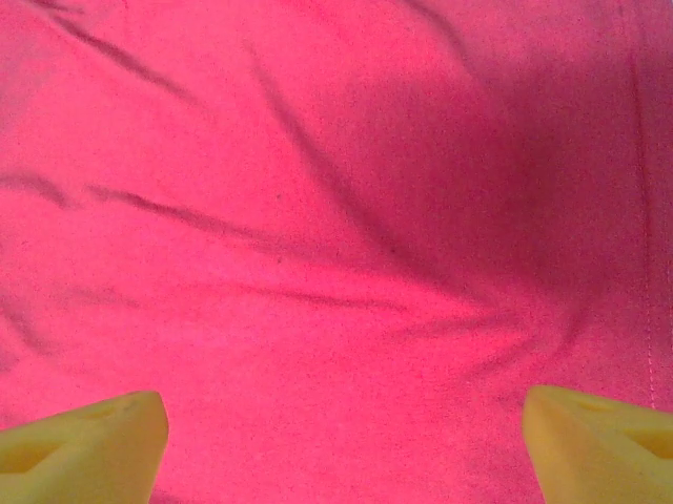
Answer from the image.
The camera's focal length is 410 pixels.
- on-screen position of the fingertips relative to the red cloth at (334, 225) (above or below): Below.
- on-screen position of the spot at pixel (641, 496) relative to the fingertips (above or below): Below.
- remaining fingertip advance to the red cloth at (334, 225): 12 centimeters.
